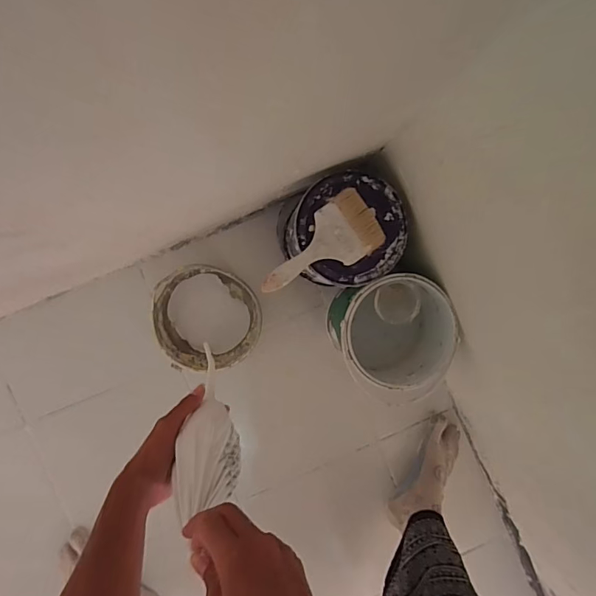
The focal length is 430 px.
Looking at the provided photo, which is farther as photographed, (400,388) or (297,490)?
(297,490)

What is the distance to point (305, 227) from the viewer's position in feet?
2.085

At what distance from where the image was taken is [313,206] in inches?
24.87

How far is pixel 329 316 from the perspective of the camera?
2.736 ft

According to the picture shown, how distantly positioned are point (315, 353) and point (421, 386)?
241mm

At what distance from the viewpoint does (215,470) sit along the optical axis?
0.435 metres

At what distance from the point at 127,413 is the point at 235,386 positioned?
0.222 meters

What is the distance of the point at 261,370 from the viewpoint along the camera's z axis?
83.9 centimetres

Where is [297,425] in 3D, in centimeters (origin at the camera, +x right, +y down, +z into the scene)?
(-0.1, 25.8, 86.0)

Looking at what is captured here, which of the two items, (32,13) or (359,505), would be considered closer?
(32,13)

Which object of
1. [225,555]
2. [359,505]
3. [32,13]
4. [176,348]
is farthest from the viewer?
[359,505]

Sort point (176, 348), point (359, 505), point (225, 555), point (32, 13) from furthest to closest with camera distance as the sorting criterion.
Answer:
point (359, 505), point (176, 348), point (32, 13), point (225, 555)

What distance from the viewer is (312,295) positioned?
82.7 centimetres

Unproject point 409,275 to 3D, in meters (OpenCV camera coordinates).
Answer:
(0.173, -0.035, 0.664)

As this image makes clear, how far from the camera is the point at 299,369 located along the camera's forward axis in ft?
2.803

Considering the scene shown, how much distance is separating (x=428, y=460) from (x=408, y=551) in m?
0.161

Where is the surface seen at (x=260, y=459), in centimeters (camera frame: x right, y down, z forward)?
(-7.4, 32.0, 84.5)

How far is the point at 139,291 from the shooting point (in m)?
0.796

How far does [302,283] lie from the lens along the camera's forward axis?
0.819 metres

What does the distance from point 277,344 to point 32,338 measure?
44.6cm

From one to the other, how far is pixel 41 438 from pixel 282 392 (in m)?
0.456

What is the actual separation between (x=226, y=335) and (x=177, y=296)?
0.129 metres
